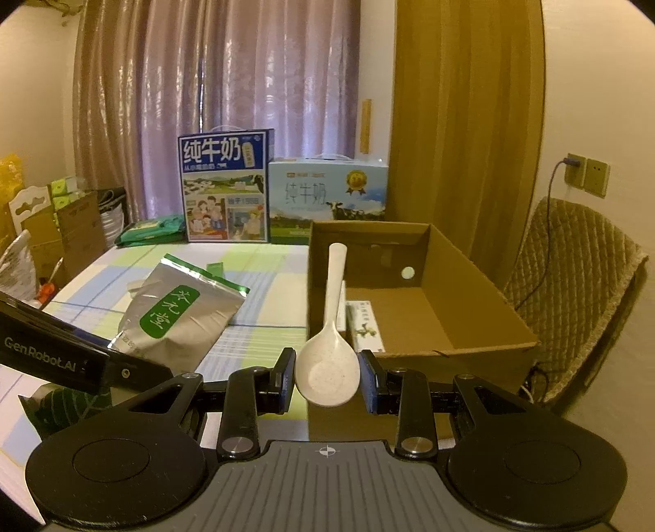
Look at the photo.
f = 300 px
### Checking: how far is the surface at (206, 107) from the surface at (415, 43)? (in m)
1.175

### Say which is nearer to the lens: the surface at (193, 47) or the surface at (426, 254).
surface at (426, 254)

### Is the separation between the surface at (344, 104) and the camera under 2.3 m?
yes

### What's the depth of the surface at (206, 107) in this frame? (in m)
1.337

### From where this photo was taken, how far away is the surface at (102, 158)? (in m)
1.450

